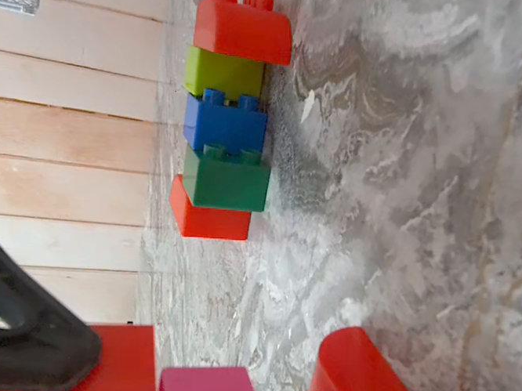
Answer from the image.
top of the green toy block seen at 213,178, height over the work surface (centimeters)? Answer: It reaches 3.1 centimetres.
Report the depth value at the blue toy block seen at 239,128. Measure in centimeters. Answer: 23.3 centimetres from the camera.
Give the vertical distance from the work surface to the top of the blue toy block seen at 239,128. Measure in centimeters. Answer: Its top is 3.1 centimetres up.
